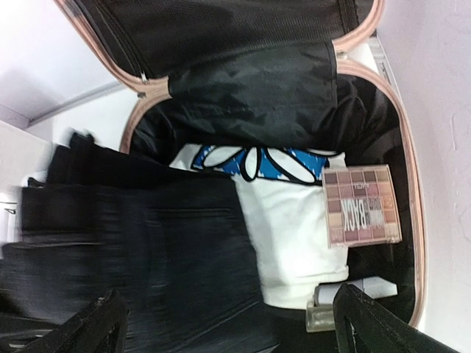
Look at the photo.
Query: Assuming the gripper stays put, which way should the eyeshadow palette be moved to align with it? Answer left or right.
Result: Left.
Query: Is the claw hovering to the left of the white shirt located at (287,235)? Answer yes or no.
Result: Yes.
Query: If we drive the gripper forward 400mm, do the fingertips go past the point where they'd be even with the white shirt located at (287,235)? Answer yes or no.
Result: Yes.
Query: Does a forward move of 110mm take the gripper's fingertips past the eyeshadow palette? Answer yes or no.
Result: No.
